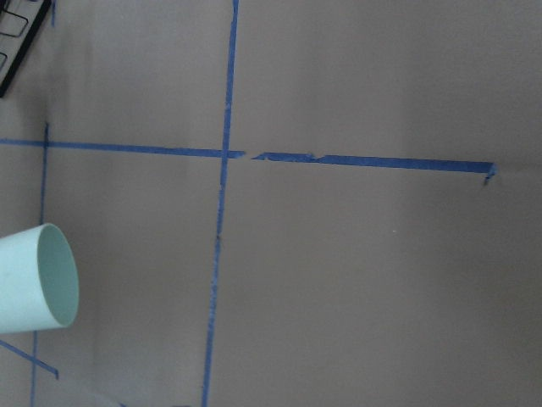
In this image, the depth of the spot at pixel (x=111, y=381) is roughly 0.62 m.
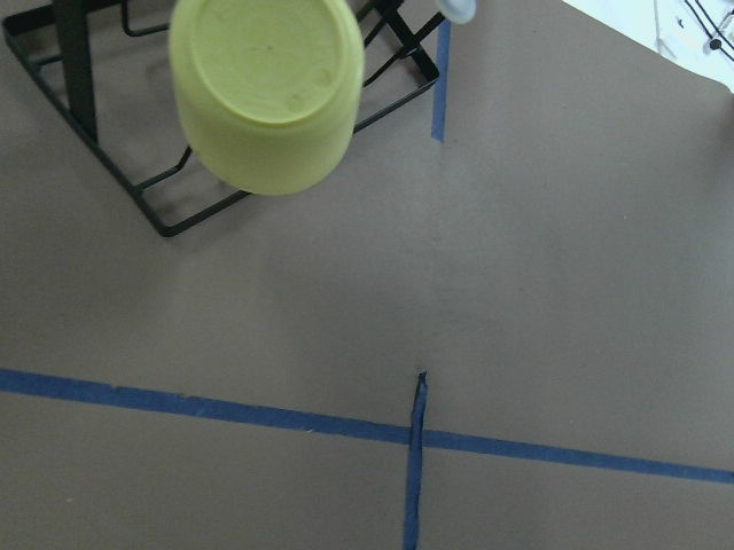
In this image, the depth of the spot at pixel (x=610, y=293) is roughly 0.41 m.
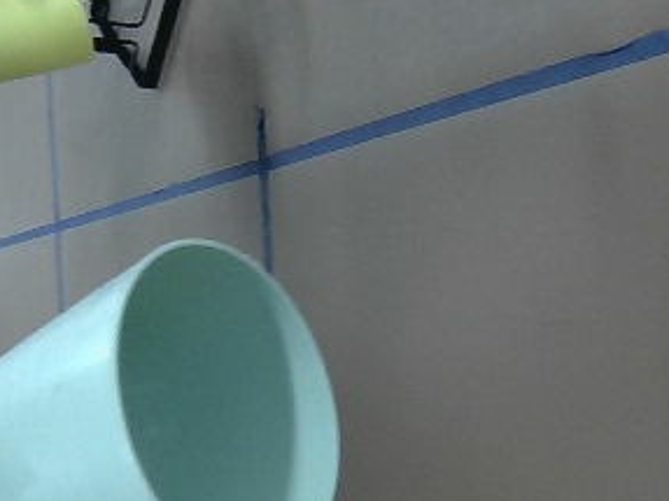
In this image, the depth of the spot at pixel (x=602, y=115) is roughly 0.48 m.
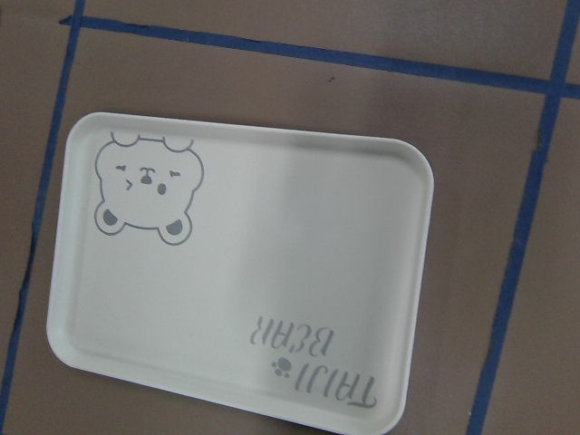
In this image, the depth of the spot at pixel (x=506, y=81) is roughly 0.31 m.
